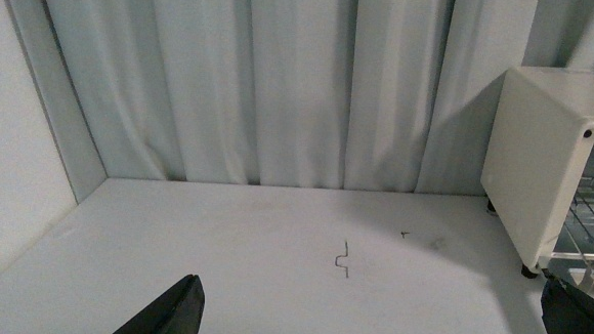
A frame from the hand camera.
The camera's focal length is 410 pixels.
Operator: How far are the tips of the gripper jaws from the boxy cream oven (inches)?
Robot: 14.1
